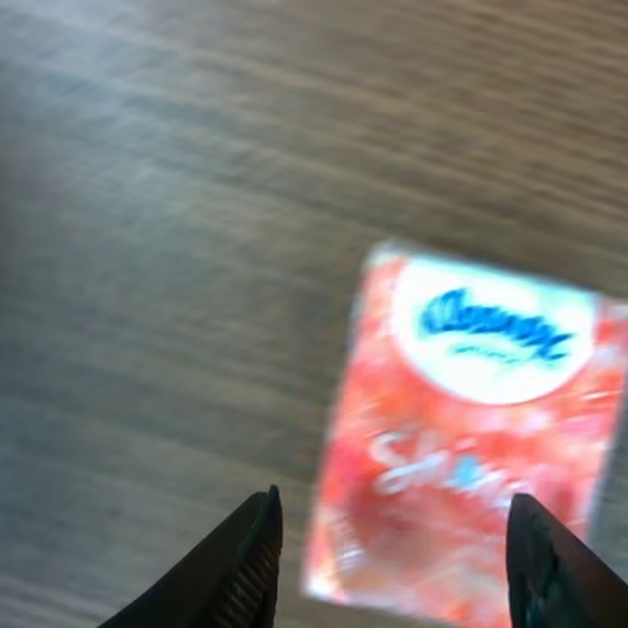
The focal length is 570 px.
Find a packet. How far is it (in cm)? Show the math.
Position in the image: (491, 367)
Opposite edges: (334, 415), (603, 475)
Size in pixels = sqrt((603 - 334)**2 + (475 - 415)**2) = 276 px
Physical size ~ 5.5 cm
Distance from the camera = focal length * physical size / size in pixels = 570 * 5.5 / 276 = 11.4 cm
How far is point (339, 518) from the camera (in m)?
0.114
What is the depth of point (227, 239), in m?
0.134
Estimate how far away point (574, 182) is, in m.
0.130
